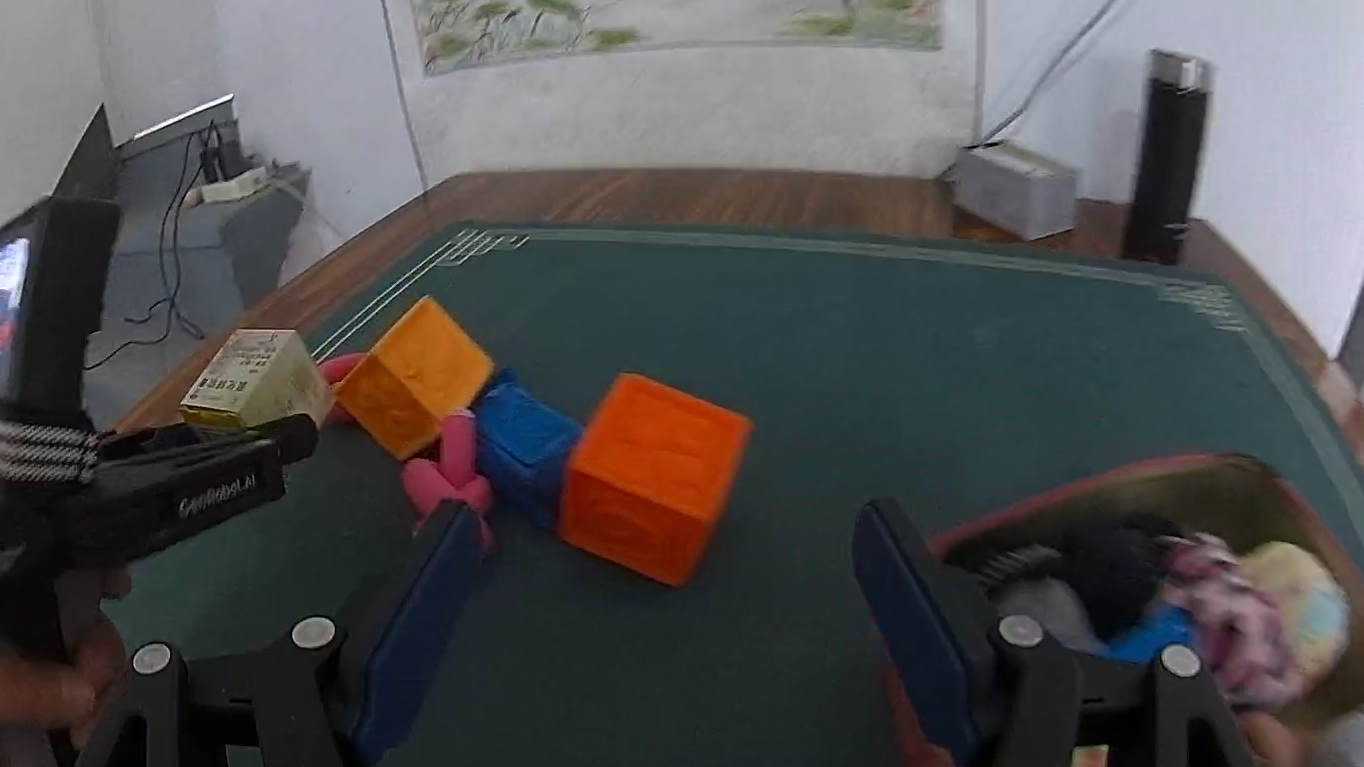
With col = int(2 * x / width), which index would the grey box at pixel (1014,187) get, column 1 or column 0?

column 1

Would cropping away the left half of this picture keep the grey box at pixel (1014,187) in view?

yes

